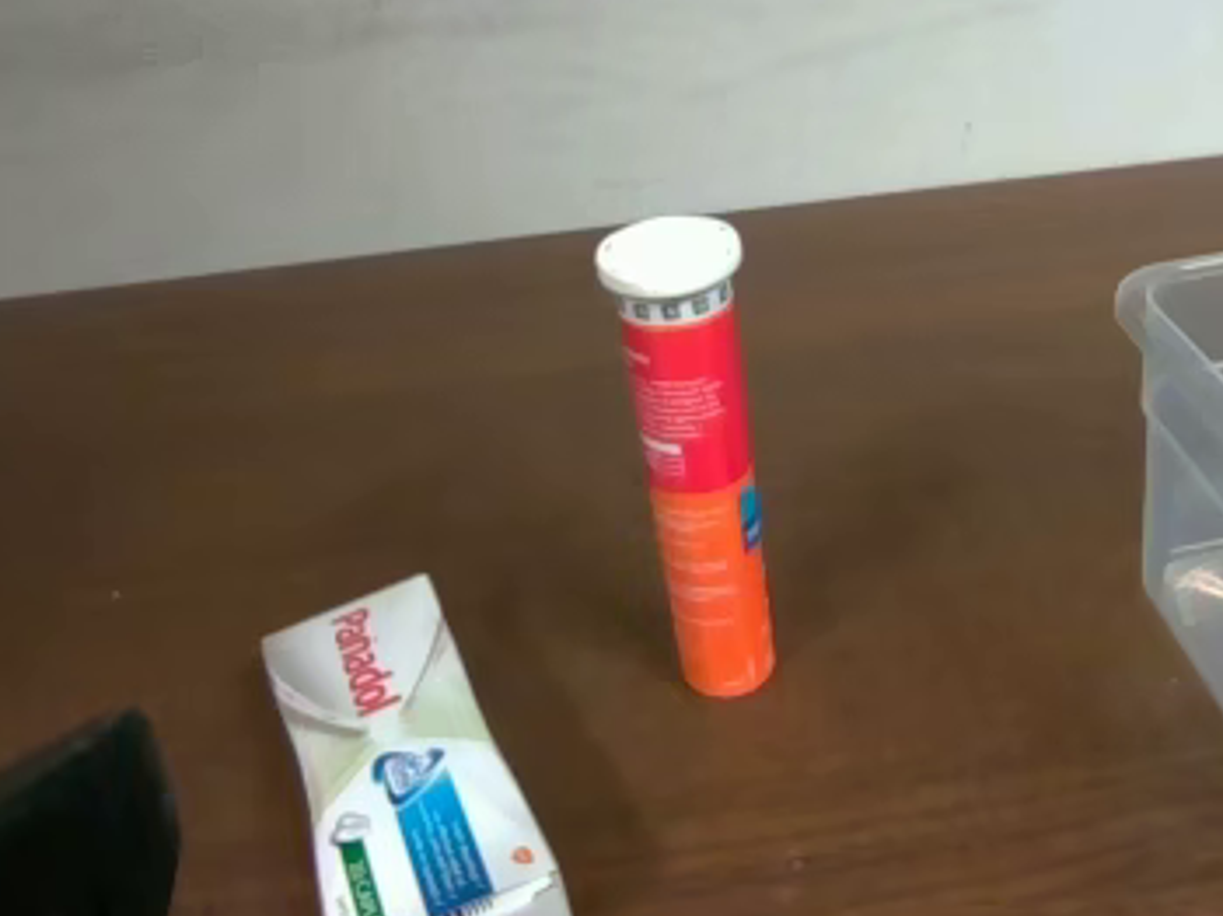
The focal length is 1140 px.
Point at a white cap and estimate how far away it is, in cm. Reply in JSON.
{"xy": [669, 256], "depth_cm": 26.7}
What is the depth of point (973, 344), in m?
0.482
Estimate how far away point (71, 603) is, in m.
0.397
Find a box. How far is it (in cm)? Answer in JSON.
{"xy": [435, 865], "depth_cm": 25.0}
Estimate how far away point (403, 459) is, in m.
0.454
